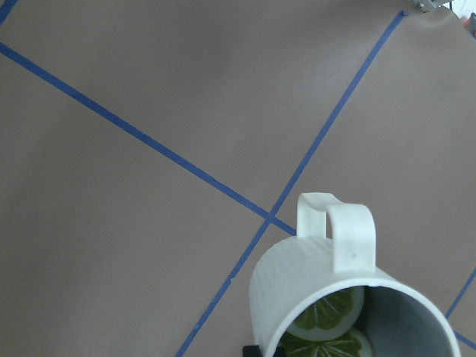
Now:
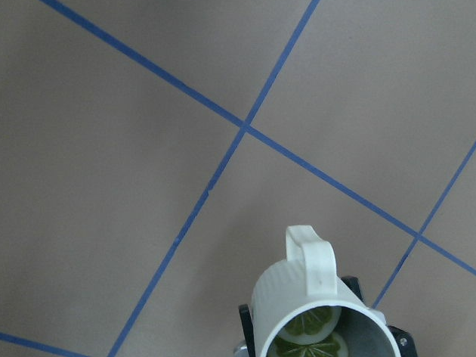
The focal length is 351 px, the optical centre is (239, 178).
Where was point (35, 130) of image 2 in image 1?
[71, 221]
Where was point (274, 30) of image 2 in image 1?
[302, 129]
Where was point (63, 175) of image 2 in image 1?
[92, 263]
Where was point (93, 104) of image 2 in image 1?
[127, 197]
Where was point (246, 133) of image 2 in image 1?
[271, 224]
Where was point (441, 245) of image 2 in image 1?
[464, 335]
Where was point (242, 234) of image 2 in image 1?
hidden
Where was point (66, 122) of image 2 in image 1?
[101, 213]
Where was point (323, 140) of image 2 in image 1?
hidden
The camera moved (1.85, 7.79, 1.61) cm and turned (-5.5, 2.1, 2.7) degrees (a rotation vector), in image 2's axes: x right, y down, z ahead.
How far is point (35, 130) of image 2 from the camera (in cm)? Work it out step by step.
Same point in image 1: (71, 221)
Lens distortion: small
Corrected for the turn = (71, 221) rotated by (5.5, -2.1, -2.7) degrees = (58, 196)
Parallax in y = 196 - 130 = 66 px
Pixels from centre = 196 - 178 = 18 px
Depth = (focal length * move down - pixels from centre * move ahead) / parallax = (351 * 7.79 - 18 * 1.61) / 66 = (2734.29 - 28.98) / 66 = 2705.31 / 66 = 41.0 cm
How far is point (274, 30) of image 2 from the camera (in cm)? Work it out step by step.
Same point in image 1: (302, 129)
Lens distortion: small
Corrected for the turn = (302, 129) rotated by (5.5, -2.1, -2.7) degrees = (287, 92)
Parallax in y = 92 - 30 = 62 px
Pixels from centre = 92 - 178 = -86 px
Depth = (focal length * move down - pixels from centre * move ahead) / parallax = (351 * 7.79 - (-86) * 1.61) / 62 = (2734.29 - (-138.46)) / 62 = 2872.75 / 62 = 46.3 cm
